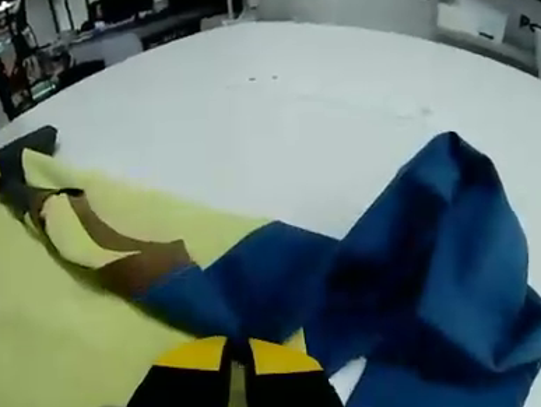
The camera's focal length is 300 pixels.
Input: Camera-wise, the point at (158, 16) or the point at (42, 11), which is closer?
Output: the point at (158, 16)
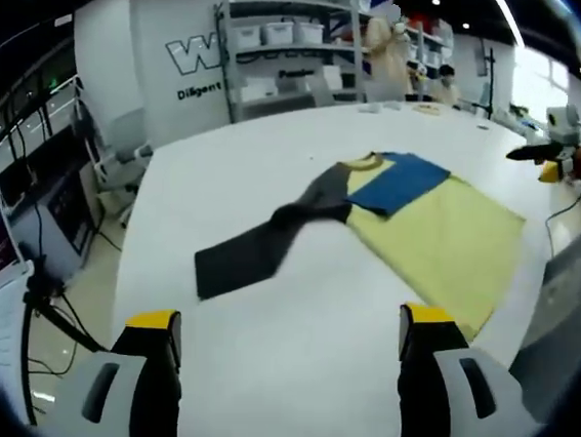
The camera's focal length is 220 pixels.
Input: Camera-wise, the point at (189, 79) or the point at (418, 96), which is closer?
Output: the point at (189, 79)
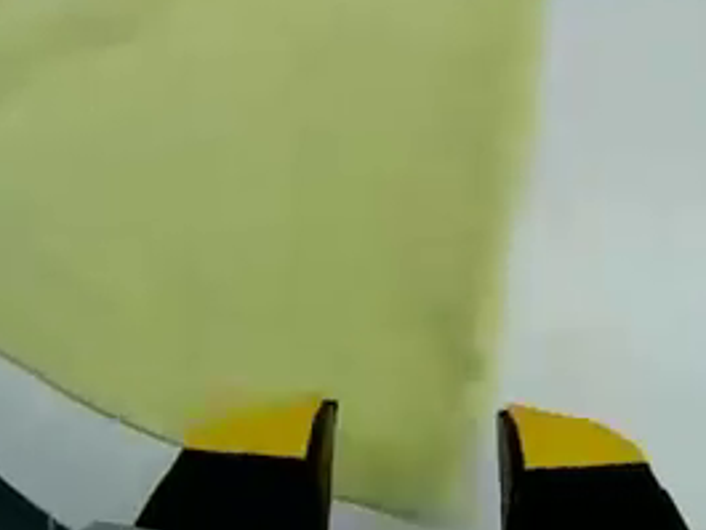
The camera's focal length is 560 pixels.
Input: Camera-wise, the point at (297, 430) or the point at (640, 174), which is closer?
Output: the point at (297, 430)
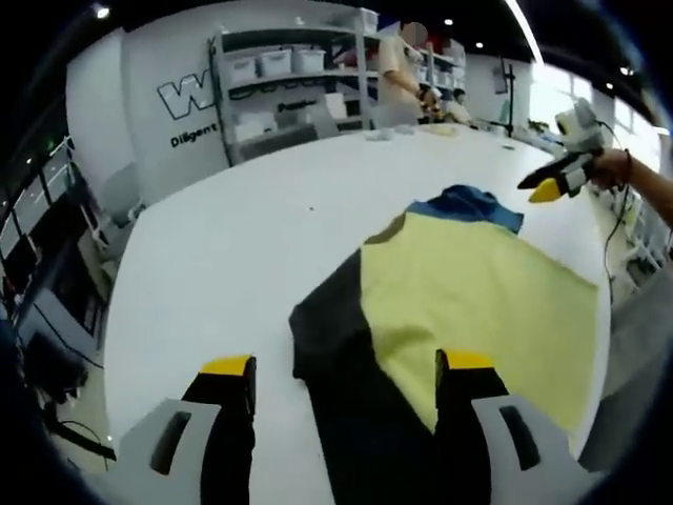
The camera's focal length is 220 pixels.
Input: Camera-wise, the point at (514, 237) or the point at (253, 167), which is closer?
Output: the point at (514, 237)
